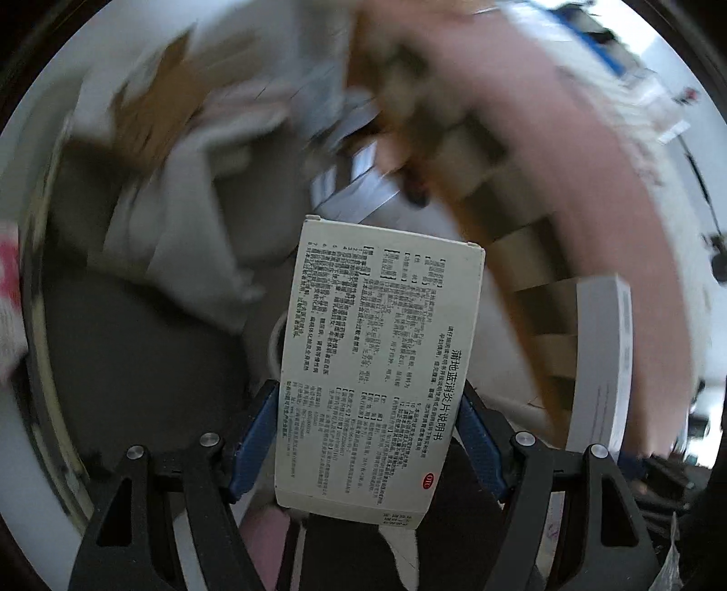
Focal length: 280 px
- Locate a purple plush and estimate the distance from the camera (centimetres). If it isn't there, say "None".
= None
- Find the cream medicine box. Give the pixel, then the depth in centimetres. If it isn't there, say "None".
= (377, 363), 10.7 centimeters
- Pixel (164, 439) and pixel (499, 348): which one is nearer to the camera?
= pixel (164, 439)
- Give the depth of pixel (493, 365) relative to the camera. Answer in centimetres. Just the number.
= 93.3
